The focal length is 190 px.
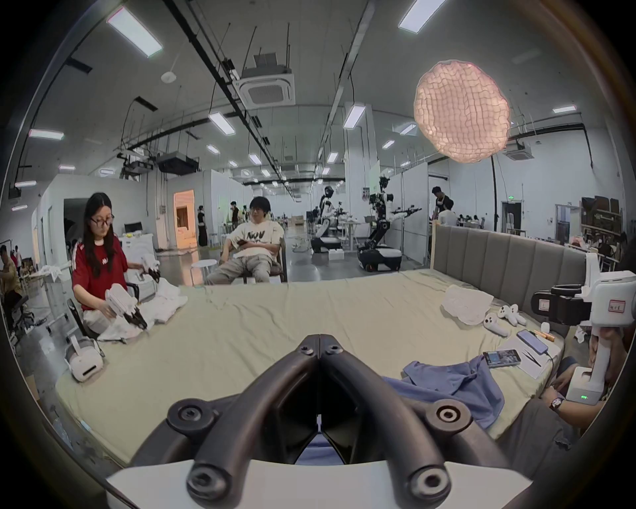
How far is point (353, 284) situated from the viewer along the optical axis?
1.14 meters

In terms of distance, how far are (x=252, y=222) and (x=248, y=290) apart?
100.7 centimetres

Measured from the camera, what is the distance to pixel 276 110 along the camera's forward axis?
542.6 centimetres

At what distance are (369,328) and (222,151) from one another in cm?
843.5

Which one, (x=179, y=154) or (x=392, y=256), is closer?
(x=392, y=256)

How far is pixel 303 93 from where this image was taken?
4614mm

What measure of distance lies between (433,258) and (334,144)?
7000mm

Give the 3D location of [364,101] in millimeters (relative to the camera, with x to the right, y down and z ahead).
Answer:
(1620, -5392, 5018)

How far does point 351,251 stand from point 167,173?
774.8cm

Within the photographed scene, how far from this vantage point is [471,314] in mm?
588

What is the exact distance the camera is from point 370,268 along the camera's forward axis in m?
2.91

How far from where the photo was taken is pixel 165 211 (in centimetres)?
574.6

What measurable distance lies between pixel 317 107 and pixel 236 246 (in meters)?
6.40

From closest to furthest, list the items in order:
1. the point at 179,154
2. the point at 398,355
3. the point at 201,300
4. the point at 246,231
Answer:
1. the point at 398,355
2. the point at 201,300
3. the point at 246,231
4. the point at 179,154

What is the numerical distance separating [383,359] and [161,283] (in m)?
1.10

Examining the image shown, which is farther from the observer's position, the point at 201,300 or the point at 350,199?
the point at 350,199

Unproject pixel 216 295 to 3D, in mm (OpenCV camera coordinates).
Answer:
(-609, 239, 1000)

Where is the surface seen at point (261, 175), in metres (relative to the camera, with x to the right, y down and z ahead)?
(-2.441, -3.437, 7.391)

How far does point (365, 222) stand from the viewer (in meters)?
4.04

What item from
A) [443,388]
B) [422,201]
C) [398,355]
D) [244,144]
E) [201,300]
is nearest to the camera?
[443,388]

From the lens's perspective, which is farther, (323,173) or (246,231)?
(323,173)

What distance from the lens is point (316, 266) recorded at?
11.365ft

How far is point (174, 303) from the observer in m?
0.77
